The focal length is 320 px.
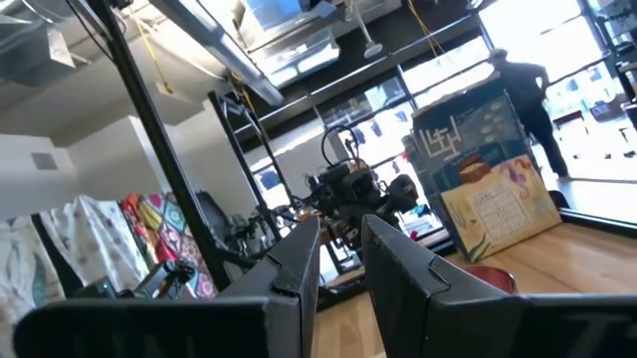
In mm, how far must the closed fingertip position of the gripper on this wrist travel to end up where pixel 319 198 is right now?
594

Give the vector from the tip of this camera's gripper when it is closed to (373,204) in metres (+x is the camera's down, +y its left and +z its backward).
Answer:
(0.030, -0.097, -0.505)

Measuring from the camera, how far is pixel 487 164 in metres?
0.647

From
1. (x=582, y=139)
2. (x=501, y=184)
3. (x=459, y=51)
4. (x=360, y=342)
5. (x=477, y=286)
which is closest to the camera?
(x=477, y=286)

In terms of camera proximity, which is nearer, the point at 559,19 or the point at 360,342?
the point at 360,342

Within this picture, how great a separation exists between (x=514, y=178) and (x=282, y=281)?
70.6 centimetres

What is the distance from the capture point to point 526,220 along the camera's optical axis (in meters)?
0.636

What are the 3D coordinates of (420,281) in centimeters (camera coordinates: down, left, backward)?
(2.0, -2.0, -6.3)

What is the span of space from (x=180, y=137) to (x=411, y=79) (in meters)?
3.143

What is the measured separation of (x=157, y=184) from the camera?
145.84 inches

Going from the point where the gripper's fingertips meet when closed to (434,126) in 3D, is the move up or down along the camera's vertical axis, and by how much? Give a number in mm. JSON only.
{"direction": "up", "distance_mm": 121}

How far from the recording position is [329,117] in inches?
177.34

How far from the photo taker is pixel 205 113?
13.828ft

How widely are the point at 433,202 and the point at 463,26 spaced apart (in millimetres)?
4409

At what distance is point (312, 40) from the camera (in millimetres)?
3947

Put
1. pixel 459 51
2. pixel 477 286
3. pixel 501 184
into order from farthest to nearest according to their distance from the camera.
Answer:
pixel 459 51 > pixel 501 184 > pixel 477 286

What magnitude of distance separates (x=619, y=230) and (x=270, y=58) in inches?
154.22

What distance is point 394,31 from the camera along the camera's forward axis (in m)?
4.328

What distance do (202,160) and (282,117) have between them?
1235 mm

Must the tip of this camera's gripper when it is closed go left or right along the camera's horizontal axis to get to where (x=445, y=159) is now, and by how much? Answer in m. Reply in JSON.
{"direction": "right", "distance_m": 0.247}

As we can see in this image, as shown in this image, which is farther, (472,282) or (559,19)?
(559,19)

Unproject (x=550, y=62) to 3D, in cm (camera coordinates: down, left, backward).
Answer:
(-139.6, -280.8, -384.3)

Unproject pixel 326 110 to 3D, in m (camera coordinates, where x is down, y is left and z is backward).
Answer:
(-0.941, -0.141, -4.511)

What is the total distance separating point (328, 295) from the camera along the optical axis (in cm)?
76.1

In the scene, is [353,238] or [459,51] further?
[459,51]

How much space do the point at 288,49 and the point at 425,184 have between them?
12.020 ft

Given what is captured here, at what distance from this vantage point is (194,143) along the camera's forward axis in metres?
4.152
